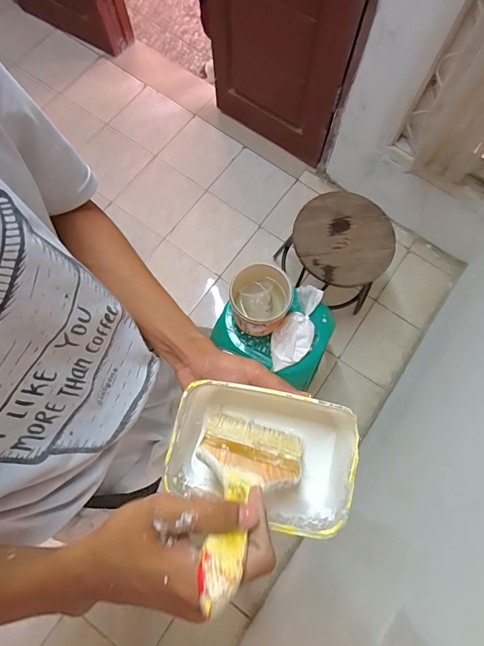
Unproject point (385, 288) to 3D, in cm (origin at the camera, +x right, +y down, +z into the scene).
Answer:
(60.7, -15.0, 156.7)

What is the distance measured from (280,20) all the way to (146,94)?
3.003 feet

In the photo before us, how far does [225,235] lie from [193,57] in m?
1.100

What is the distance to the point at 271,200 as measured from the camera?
161.9cm

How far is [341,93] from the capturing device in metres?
1.265

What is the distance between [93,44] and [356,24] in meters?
1.516

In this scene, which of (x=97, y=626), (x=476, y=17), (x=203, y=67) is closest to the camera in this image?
(x=476, y=17)

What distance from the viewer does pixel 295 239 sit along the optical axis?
1.171 meters

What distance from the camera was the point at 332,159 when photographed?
1.571m

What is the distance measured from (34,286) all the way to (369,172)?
1.498m

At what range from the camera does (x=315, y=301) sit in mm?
1041

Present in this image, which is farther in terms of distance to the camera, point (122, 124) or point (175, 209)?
point (122, 124)

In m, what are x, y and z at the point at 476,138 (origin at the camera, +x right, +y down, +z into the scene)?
(0.706, -0.554, 1.072)

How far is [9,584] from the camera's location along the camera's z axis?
0.929ft

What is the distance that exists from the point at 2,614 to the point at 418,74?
1392mm

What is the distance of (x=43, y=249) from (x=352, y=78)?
1280 mm

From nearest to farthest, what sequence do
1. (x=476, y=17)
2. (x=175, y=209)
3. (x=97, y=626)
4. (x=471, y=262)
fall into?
(x=476, y=17), (x=97, y=626), (x=471, y=262), (x=175, y=209)

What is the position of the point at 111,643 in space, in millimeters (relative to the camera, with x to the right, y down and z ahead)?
(-418, 1035, 1330)

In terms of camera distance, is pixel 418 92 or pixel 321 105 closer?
pixel 418 92

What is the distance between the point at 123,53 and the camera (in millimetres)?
1937

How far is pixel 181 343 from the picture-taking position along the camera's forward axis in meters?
0.425

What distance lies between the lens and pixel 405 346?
1.514 metres

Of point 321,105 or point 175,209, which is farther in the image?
point 175,209
